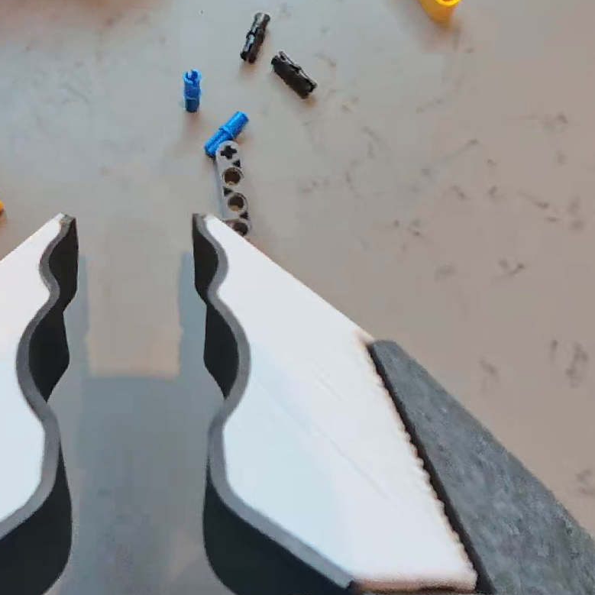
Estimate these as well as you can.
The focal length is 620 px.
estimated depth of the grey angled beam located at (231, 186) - 0.18 m
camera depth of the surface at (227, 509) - 0.07 m
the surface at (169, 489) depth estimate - 0.16 m
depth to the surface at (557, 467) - 0.18 m
